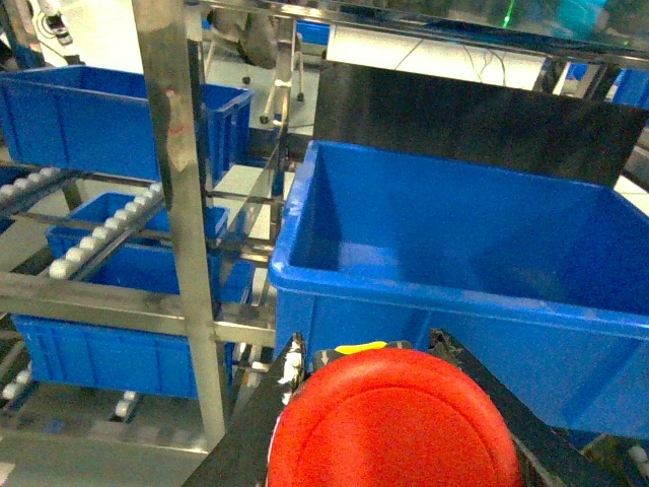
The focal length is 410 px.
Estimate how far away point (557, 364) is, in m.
0.355
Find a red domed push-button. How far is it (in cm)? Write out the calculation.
Pixel: (394, 427)
Opposite edges: (279, 416), (501, 416)
Apparent size = 501 - 279 = 222 px
True size ~ 3.4 cm
Distance from the camera = focal length * true size / apparent size = 410 * 3.4 / 222 = 6.3 cm
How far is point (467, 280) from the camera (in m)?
0.658
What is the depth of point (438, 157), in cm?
59.6
